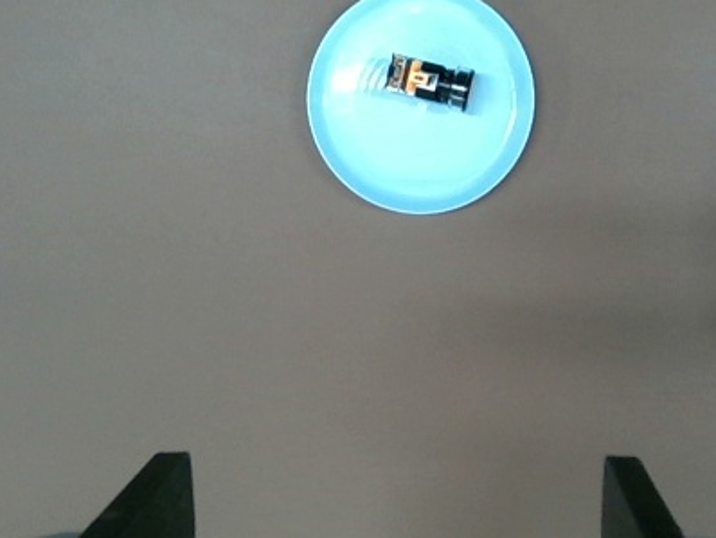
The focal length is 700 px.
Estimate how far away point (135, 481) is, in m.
0.135
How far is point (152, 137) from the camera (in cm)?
58.9
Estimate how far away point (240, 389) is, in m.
0.622
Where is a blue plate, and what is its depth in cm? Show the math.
Pixel: (412, 155)
Edge pixels: (308, 98), (533, 98)
Span in pixels = 533 - 308 = 225 px
Physical span ~ 18.4 cm
Depth = focal length * physical span / span in pixels = 700 * 18.4 / 225 = 57.2 cm
